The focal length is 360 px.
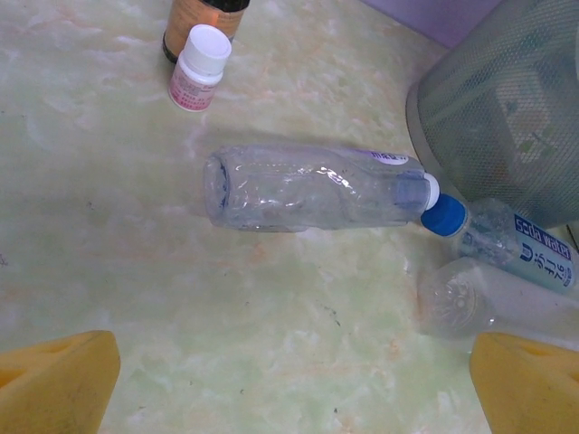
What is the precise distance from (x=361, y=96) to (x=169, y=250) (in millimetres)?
244

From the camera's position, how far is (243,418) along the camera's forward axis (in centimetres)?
18.8

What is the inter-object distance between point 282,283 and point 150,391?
9.6 centimetres

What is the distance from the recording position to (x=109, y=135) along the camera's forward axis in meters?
0.209

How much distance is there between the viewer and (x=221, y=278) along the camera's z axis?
8.30 inches

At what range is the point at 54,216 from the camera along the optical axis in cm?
17.9

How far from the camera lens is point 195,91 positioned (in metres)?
0.225

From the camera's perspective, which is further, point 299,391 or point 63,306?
point 299,391

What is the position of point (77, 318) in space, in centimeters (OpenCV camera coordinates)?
(-10.1, 4.9, 16.8)

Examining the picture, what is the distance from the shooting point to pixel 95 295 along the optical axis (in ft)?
0.576

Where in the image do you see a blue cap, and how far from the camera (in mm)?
(445,216), 279 mm

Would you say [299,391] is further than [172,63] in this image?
No

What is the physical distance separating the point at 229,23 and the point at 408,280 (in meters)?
0.227

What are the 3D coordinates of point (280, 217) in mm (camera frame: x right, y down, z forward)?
(-5, 0, 201)

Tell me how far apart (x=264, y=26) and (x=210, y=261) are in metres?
0.223

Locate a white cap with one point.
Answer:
[201, 68]

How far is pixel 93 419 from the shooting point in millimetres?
84

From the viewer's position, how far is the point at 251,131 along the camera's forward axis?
263mm

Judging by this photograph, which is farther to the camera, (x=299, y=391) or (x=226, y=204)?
(x=299, y=391)
